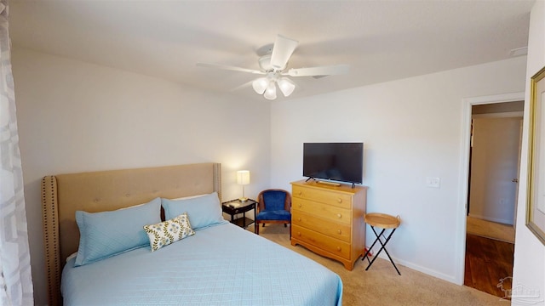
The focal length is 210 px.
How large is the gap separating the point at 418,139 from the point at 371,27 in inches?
67.8

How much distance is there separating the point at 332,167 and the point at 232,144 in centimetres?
164

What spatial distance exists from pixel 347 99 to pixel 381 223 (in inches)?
70.2

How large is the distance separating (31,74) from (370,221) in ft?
12.5

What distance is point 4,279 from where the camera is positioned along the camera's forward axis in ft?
3.06

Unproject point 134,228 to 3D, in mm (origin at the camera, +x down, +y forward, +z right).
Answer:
(719, 1957, -1320)

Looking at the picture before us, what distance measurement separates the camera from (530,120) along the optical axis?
1123 millimetres

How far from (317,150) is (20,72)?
3.27 meters

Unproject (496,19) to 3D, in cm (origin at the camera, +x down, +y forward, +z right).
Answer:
(-88, 134, 146)

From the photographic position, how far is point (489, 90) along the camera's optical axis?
211cm

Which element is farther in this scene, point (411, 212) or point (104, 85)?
point (411, 212)

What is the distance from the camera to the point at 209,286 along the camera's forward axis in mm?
1451

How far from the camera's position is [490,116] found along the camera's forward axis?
357 centimetres

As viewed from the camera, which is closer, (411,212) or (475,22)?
(475,22)

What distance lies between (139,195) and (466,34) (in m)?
3.36

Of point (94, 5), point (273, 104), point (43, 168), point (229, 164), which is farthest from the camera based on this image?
point (273, 104)

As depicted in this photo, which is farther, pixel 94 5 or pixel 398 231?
pixel 398 231

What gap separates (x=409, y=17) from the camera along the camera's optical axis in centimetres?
132

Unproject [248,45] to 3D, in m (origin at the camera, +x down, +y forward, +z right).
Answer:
(-0.88, 1.68, -0.20)

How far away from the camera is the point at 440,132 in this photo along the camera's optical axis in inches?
94.1

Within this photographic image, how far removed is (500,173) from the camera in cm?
392

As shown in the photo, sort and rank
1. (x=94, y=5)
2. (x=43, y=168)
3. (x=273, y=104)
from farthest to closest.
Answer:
(x=273, y=104) > (x=43, y=168) > (x=94, y=5)

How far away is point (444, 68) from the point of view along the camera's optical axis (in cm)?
225
